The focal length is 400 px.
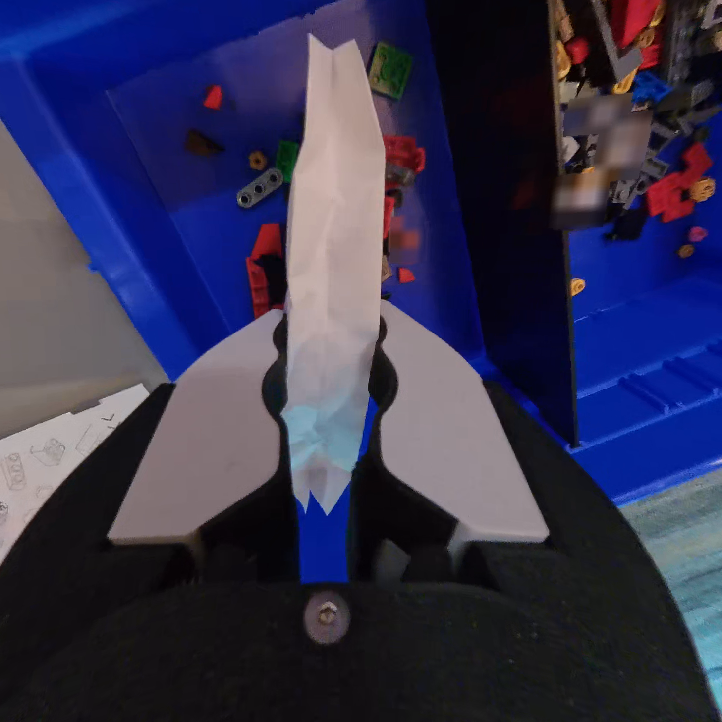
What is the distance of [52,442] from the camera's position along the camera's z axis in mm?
214

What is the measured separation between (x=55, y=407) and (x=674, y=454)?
0.973 ft

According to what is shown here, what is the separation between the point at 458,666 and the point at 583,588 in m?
0.02

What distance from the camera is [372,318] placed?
0.11 metres

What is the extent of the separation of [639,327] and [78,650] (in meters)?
0.26

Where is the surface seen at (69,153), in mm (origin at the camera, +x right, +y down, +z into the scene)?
(-89, -63, 112)

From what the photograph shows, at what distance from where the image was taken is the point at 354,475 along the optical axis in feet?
0.48

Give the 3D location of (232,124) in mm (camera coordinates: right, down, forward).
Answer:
(-54, -99, 158)

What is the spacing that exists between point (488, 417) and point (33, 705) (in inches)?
3.13

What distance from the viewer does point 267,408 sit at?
0.301 ft

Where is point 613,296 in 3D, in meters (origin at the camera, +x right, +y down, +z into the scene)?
(0.146, -0.039, 0.243)

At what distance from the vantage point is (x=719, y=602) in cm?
203.7

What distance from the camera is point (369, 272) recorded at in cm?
10.6

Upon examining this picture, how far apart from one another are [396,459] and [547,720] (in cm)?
3.9

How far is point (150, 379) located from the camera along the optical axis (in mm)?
214

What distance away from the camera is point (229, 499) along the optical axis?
67 mm

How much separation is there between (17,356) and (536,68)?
25.3 cm

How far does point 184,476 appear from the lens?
7.1cm
